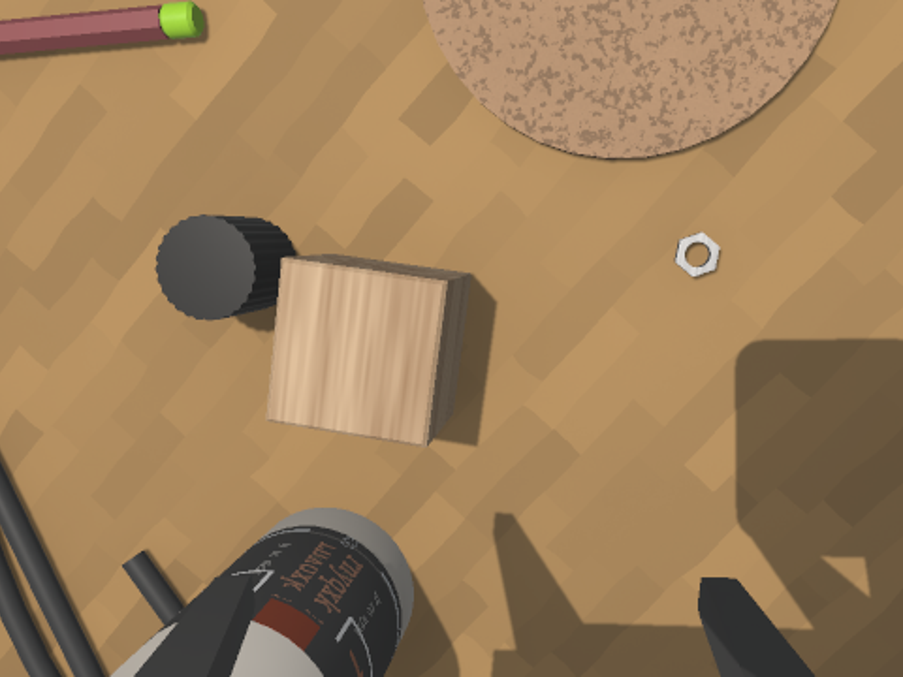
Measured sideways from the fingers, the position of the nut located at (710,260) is 5.7 cm to the right.
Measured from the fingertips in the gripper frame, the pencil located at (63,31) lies 10.7 cm to the left, 6.6 cm up and 14.1 cm forward.
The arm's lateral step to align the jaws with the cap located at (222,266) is 6.0 cm to the left.
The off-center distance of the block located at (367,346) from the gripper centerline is 2.4 cm to the left.
